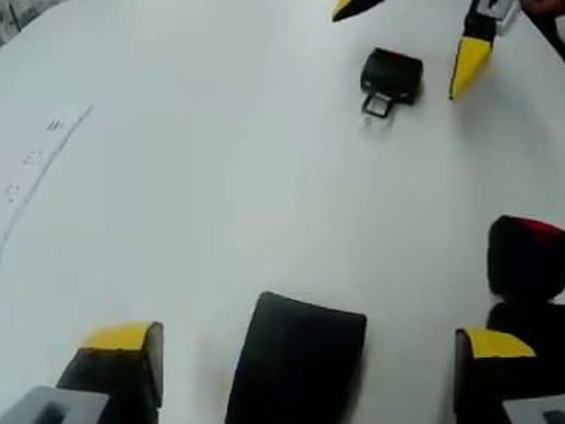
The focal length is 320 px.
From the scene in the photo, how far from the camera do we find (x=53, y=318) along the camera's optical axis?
16.8cm

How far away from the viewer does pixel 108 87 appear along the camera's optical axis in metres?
0.30

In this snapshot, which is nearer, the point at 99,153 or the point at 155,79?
the point at 99,153

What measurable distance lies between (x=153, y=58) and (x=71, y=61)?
166 mm

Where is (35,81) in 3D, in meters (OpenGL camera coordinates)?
(-0.376, 0.180, -0.345)

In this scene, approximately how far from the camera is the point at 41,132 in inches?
10.74

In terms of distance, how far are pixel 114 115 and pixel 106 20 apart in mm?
321

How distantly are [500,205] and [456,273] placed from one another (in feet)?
0.22

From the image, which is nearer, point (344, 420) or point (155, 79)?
point (344, 420)

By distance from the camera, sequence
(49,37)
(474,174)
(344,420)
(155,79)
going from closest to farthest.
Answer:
1. (344,420)
2. (474,174)
3. (155,79)
4. (49,37)

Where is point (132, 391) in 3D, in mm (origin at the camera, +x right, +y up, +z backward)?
(-41, -50, -71)

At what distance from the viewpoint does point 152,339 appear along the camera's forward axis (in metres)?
0.10

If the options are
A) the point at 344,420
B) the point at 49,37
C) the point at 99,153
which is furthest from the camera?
the point at 49,37

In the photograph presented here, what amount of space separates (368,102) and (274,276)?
158 mm

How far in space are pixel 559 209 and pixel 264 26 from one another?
363mm

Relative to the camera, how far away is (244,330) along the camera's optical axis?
16.4 cm

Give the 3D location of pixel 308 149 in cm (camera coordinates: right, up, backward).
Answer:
(1.8, 4.5, -22.7)

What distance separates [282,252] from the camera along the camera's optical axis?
0.612ft

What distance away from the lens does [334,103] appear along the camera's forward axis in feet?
0.82

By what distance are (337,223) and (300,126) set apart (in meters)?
0.09

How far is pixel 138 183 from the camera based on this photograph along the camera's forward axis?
222 mm

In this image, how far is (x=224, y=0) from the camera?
15.76 inches
